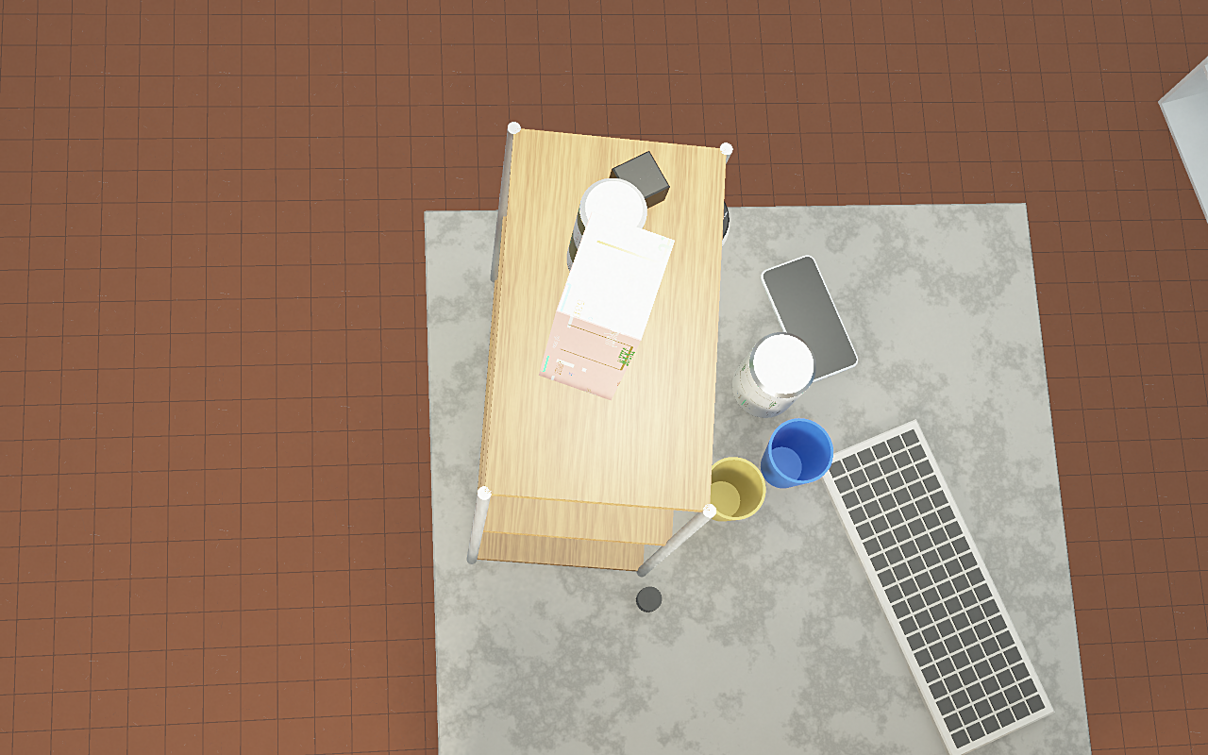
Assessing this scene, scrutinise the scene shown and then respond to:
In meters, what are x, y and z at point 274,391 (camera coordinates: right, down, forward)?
(-0.554, 0.023, 2.644)

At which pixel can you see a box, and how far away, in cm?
(605, 305), 113.8 cm

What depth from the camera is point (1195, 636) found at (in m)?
2.711

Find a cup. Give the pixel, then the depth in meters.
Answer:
(736, 489), 1.771 meters

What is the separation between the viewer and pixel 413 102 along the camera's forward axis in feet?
9.156

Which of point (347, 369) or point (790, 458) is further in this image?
point (347, 369)

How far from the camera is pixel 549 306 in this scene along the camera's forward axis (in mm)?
1340

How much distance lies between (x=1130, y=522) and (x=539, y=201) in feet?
5.714

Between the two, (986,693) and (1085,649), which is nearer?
(986,693)

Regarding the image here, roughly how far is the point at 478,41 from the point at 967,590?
1.501 m

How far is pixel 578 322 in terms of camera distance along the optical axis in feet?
3.749

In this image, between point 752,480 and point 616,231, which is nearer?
point 616,231

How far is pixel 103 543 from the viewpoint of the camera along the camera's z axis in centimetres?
255.6

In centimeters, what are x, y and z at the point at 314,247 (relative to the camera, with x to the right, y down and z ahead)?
(-49.8, -22.3, 270.9)

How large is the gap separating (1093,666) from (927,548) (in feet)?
3.515

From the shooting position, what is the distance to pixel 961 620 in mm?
1750

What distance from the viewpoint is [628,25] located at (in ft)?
9.413

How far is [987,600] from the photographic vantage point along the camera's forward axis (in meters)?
1.762

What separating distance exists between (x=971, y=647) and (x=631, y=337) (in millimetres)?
793
